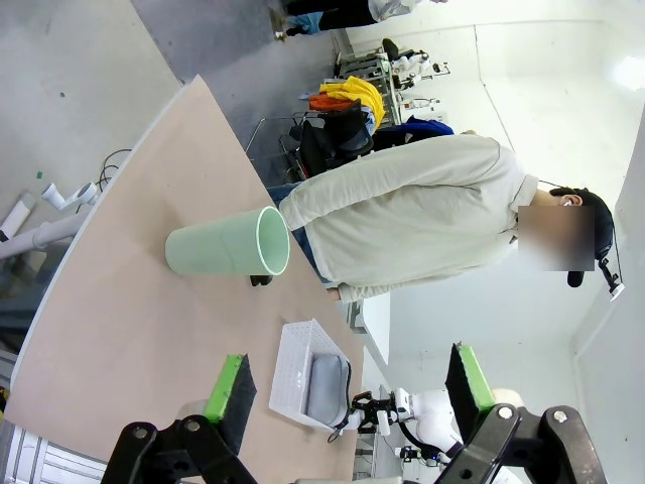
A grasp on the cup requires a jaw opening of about 7.3 cm.
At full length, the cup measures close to 17.5 cm.
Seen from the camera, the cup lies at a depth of 43.1 cm.
